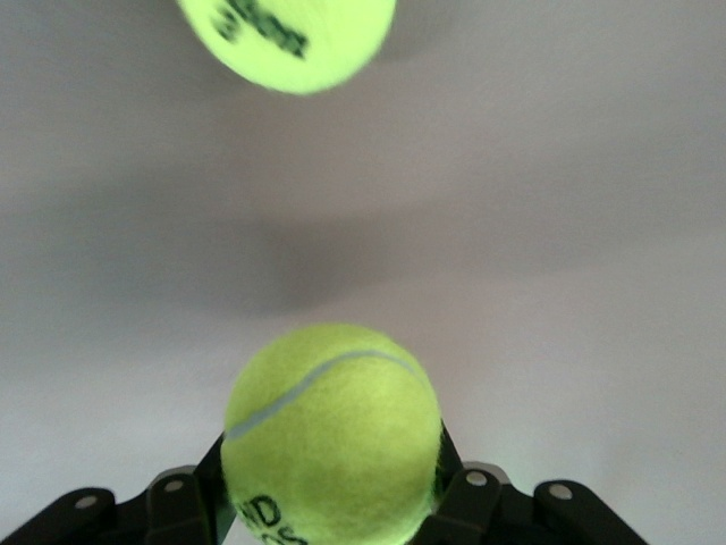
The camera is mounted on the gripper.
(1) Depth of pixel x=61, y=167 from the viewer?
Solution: 19.9 cm, roughly.
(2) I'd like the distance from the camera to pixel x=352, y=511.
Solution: The depth is 9.9 cm.
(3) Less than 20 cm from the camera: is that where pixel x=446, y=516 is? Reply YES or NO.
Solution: YES
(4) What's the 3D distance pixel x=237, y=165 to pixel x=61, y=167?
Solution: Straight line: 8.0 cm.
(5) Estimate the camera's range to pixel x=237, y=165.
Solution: Roughly 20.0 cm.
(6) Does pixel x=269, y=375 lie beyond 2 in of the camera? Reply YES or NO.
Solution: YES
